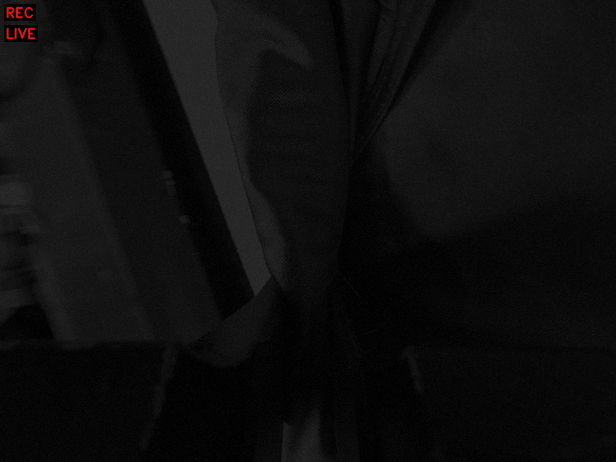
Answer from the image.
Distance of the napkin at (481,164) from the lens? 10.5 cm
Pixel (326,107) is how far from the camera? 11.4 cm
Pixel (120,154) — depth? 27.6 cm
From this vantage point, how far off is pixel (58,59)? 32.9 cm
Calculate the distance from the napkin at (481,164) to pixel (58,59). 37.3 cm
